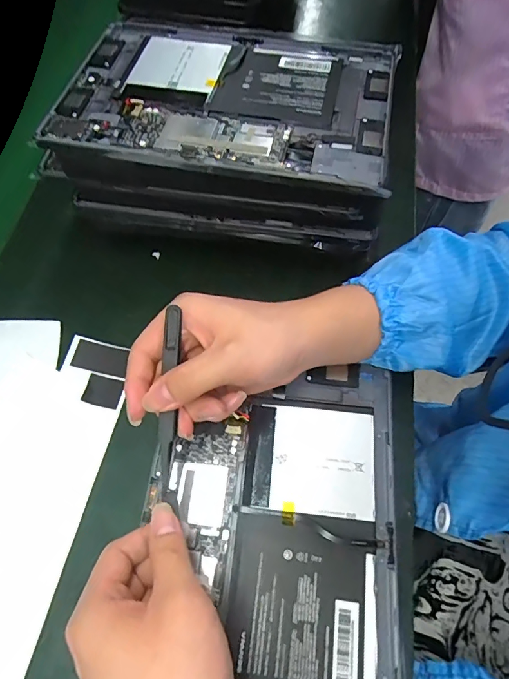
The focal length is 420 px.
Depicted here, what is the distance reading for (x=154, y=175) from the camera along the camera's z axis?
1.043 ft

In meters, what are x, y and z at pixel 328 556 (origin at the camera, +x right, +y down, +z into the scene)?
(0.047, 0.140, 0.270)

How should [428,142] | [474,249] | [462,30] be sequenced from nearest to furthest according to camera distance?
[474,249] < [462,30] < [428,142]

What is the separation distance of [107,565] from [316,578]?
0.420 ft

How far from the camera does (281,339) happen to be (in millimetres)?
251

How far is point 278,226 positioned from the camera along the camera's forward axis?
0.348 m

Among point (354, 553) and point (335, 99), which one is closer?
point (354, 553)

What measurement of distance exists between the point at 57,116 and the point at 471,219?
620mm

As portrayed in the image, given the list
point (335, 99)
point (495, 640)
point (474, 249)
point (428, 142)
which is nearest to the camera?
point (495, 640)

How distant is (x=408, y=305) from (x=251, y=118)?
0.613ft

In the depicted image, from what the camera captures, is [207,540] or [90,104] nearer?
[207,540]

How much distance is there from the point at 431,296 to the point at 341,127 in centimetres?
14.8

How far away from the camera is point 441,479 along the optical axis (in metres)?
0.312

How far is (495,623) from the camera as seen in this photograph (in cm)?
25.6

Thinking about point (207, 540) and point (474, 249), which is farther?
point (474, 249)

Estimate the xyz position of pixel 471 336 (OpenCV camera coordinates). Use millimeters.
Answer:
(165, -2, 320)

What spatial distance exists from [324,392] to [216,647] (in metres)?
0.178

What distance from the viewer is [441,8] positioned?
0.502 m

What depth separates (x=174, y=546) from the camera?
22.8 cm

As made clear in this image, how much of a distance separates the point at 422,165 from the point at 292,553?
23.21 inches

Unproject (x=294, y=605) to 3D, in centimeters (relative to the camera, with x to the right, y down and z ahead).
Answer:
(2.4, 16.4, 25.9)

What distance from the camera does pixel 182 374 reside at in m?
0.239

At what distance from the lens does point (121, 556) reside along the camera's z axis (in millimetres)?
233
